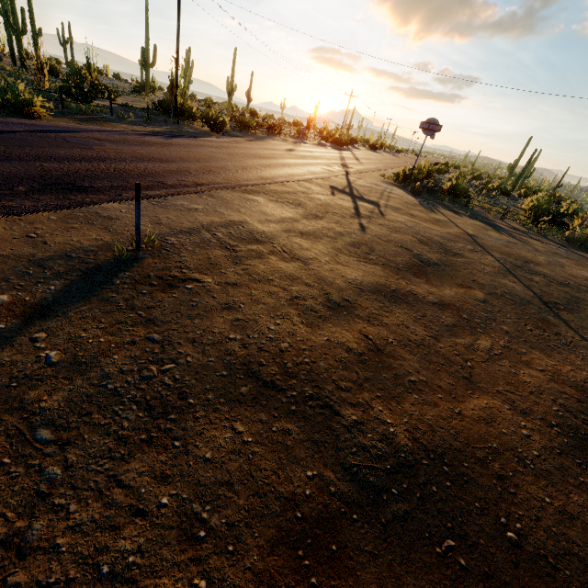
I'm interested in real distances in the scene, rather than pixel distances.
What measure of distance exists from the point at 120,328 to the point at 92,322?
0.32 metres

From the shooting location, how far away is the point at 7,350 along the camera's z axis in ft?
9.38

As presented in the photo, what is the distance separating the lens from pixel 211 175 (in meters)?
10.5

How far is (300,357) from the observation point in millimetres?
3820

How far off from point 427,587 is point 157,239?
19.0 feet

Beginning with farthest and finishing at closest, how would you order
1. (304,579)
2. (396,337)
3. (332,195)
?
(332,195) > (396,337) > (304,579)

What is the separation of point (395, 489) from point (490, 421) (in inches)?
78.1

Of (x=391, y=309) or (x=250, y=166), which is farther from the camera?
(x=250, y=166)

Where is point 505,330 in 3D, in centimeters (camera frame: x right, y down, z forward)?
(459, 79, 637)

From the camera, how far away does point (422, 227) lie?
12133mm

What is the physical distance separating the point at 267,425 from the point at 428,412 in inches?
82.3

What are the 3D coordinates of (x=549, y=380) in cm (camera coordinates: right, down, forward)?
(445, 151, 511)

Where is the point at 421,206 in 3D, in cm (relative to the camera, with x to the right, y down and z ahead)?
(726, -501, 1678)

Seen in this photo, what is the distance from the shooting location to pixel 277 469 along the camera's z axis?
262 cm

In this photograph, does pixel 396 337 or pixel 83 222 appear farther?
pixel 83 222

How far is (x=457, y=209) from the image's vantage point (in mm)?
19922

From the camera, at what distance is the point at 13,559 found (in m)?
1.74

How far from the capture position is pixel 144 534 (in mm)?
2008

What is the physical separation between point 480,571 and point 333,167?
21.9 meters

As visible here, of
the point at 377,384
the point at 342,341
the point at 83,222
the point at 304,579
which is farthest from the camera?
the point at 83,222

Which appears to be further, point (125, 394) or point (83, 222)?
point (83, 222)

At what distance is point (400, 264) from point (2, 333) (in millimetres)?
7765

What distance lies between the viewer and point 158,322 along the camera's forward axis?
3.71 metres
